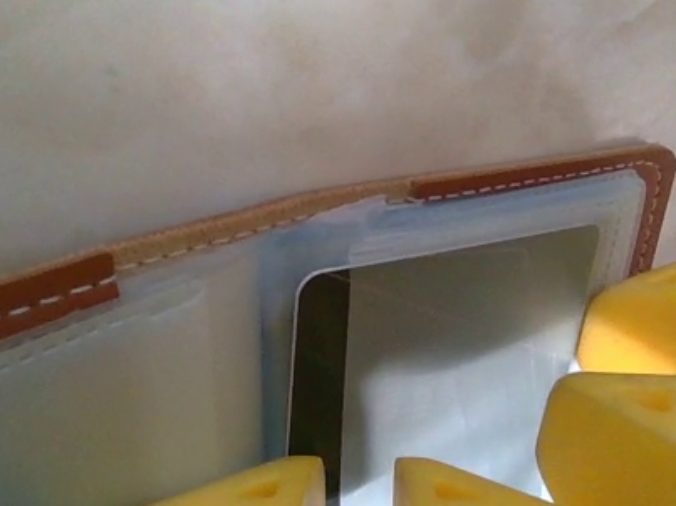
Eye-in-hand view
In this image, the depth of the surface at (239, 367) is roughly 0.089 m.
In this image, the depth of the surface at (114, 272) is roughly 0.076 m.
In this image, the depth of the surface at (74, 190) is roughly 0.072 m.
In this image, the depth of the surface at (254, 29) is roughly 0.074 m.
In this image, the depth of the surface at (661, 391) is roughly 0.076 m.
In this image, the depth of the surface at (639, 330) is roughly 0.110 m.
